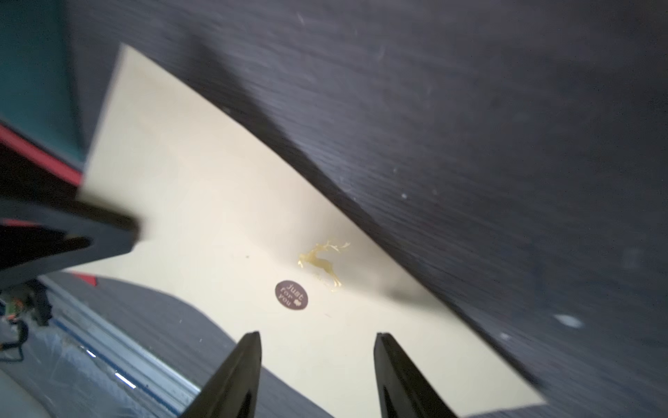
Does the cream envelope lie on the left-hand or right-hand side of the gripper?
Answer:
left
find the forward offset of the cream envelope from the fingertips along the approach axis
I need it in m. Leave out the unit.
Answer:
0.048
